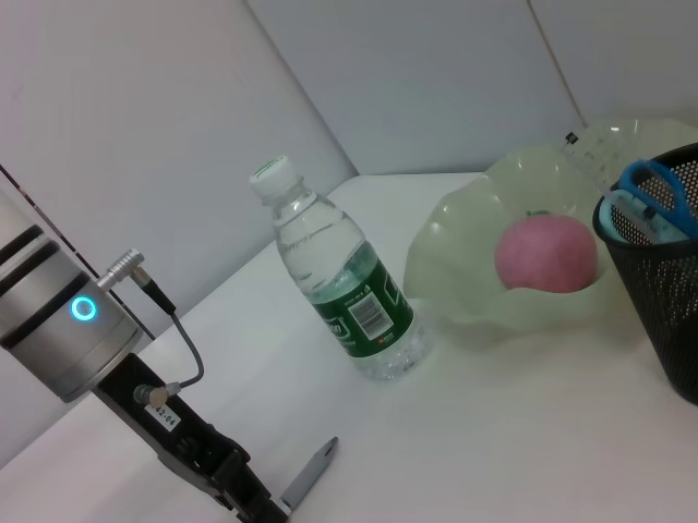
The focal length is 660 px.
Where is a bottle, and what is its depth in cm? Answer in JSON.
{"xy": [335, 267], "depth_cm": 44.4}
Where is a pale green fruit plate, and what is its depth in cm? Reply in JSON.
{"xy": [449, 271], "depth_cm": 50.2}
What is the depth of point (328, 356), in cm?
56.3
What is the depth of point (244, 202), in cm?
88.6
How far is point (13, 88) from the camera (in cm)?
74.1
